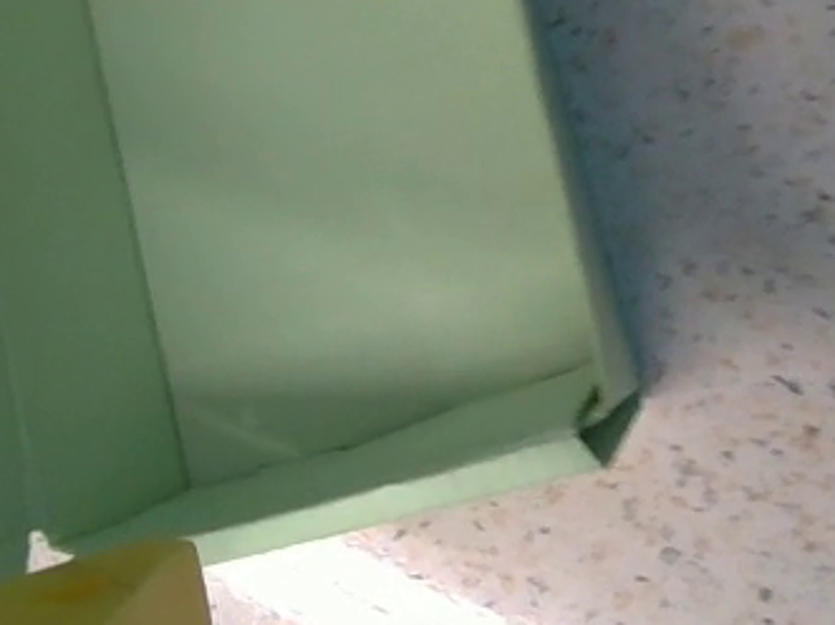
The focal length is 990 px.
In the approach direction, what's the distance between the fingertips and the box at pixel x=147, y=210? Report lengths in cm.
12.9
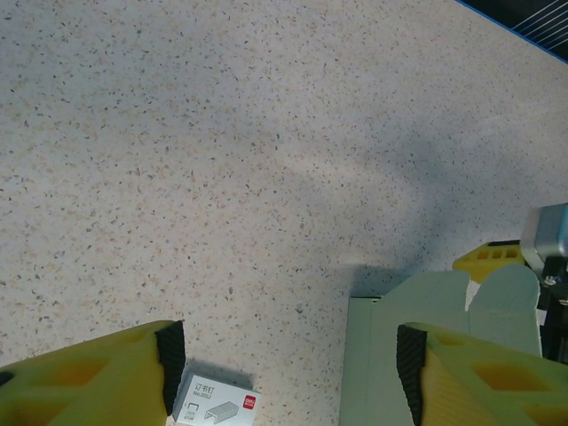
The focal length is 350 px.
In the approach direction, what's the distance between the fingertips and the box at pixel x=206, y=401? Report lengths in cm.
8.2
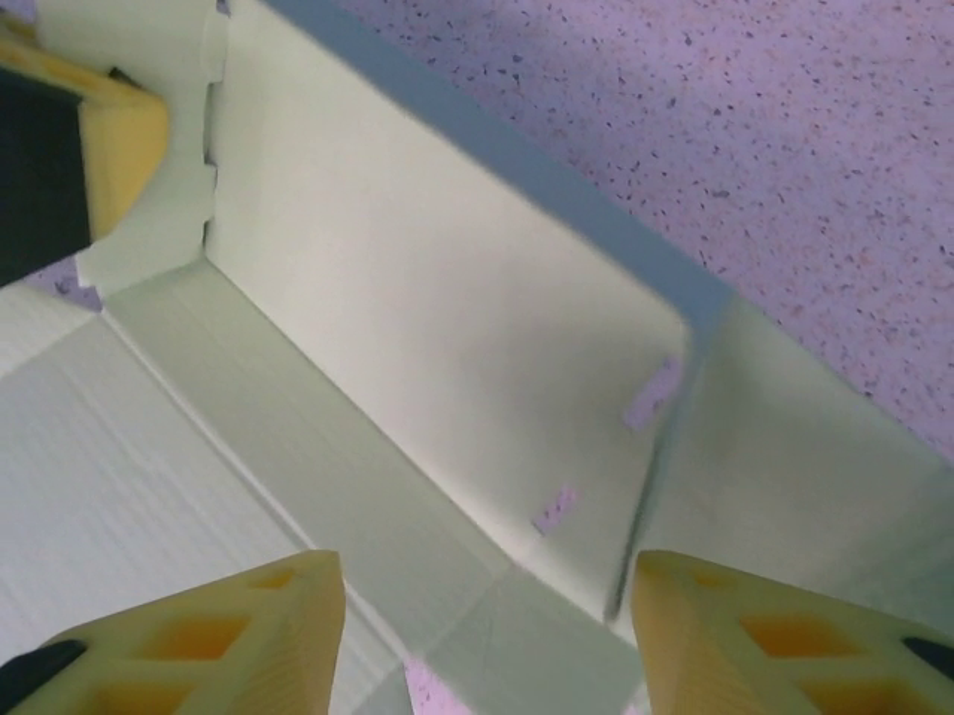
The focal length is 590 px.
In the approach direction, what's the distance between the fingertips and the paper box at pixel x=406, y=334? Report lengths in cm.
7.4
